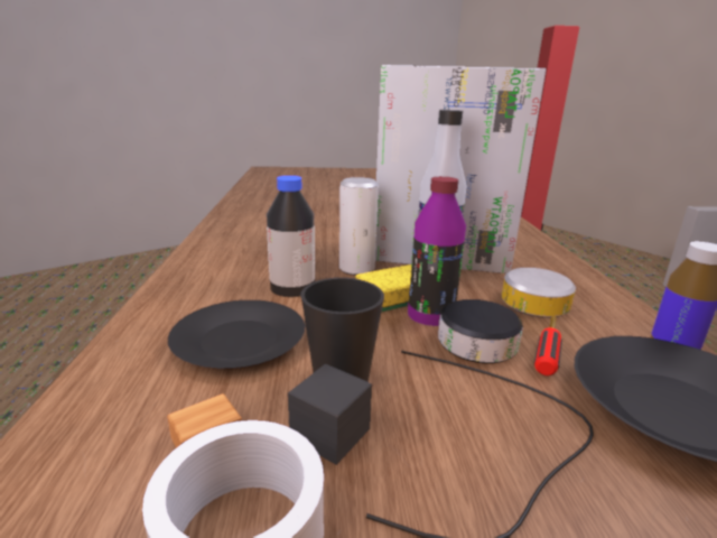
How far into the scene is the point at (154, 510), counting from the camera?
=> 0.235m
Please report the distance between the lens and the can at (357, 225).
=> 0.618m
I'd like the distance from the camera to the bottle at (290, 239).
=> 0.549m
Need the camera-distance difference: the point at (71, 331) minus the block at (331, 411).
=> 1.872m
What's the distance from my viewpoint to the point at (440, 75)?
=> 0.591m
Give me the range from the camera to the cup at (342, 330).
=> 0.357m
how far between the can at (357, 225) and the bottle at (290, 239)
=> 0.110m
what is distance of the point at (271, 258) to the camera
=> 0.569m
